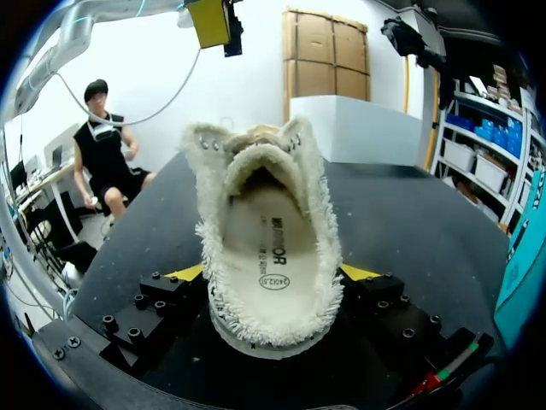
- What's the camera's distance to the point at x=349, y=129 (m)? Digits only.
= 0.326
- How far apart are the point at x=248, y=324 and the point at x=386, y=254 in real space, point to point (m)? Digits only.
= 0.137
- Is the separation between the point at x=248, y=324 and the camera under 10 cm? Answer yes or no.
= Yes.
